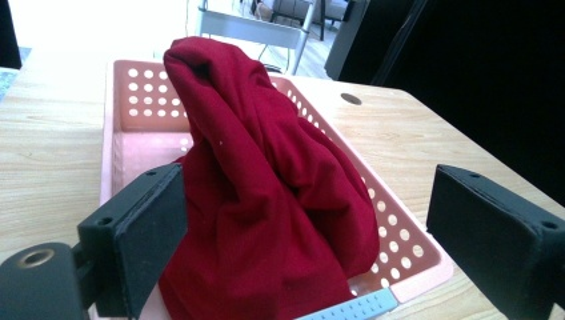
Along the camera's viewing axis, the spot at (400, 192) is 403 millimeters out.
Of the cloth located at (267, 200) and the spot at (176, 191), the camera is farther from the cloth located at (267, 200).
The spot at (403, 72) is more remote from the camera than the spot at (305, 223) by 1491 millimeters.
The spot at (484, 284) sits 75 millimeters from the camera.
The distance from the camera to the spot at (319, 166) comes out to 195 millimeters.
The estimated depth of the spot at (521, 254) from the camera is 63 millimeters.
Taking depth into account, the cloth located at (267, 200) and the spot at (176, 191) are 70 millimeters apart.
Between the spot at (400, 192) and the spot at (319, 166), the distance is 254 millimeters.
